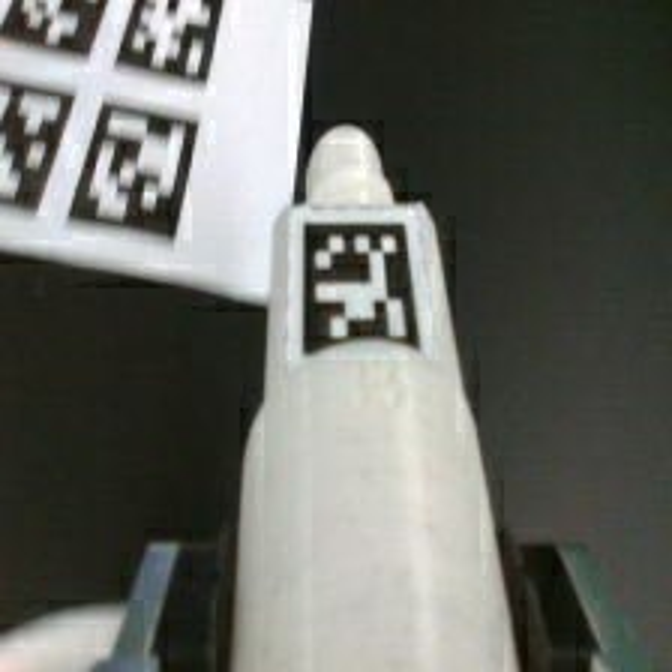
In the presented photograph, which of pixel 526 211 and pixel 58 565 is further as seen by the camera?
pixel 526 211

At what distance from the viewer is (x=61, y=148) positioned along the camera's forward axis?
22.2 cm

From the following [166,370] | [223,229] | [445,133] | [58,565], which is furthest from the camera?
[445,133]

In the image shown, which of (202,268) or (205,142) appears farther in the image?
(205,142)

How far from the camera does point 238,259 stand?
0.212 meters

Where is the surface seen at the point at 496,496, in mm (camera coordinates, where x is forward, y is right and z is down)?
(186, 61, 37)

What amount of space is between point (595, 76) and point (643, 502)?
0.507ft

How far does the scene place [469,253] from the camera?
0.741 ft

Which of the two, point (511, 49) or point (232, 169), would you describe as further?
point (511, 49)

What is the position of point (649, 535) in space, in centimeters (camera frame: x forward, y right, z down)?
(18.6, 12.1, 4.5)

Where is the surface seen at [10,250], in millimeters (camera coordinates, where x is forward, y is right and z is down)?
(202, -141, -19)

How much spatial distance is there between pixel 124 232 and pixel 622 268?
0.234 metres

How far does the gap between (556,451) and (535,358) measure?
26 millimetres

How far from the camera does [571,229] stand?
0.237 meters

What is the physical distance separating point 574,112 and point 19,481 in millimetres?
283

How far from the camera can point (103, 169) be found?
8.69 inches

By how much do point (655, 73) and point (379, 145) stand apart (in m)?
0.179

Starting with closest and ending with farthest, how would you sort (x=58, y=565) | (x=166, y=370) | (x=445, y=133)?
(x=58, y=565) < (x=166, y=370) < (x=445, y=133)

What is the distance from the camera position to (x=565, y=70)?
0.279 metres

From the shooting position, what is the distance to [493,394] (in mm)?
201

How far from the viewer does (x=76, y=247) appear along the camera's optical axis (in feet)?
0.674

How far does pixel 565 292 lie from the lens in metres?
0.223

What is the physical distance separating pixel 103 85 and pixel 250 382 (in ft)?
0.407
